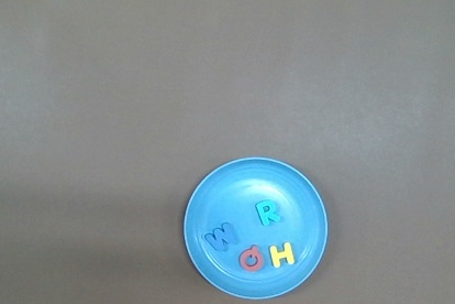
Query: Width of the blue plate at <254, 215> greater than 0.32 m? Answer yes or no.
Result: No.
